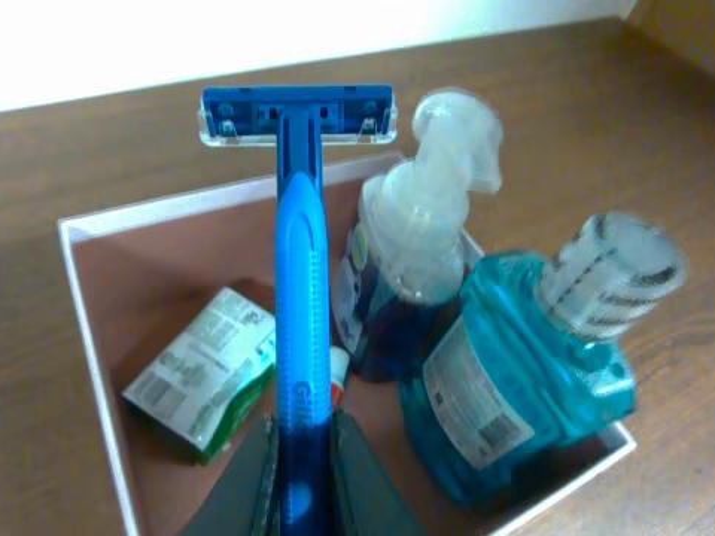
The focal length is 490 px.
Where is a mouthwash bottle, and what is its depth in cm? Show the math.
Pixel: (522, 386)
Edge pixels: (490, 255), (595, 431)
Span in the image = √((595 - 490)² + (431 - 255)²) = 205 px
Actual span ≈ 7.6 cm
Depth = focal length × actual span / span in the image = 490 × 7.6 / 205 = 18.2 cm
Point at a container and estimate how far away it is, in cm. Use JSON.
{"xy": [157, 252], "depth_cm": 26.4}
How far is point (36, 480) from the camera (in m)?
0.242
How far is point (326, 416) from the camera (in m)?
0.086
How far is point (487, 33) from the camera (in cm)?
62.7
